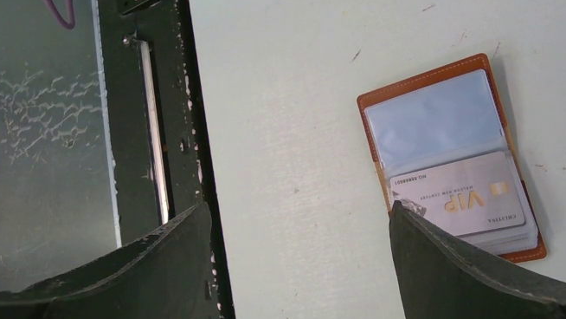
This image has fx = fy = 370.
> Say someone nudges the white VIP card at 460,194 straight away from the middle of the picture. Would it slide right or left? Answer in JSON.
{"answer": "right"}
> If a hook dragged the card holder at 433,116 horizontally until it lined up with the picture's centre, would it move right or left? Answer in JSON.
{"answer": "left"}
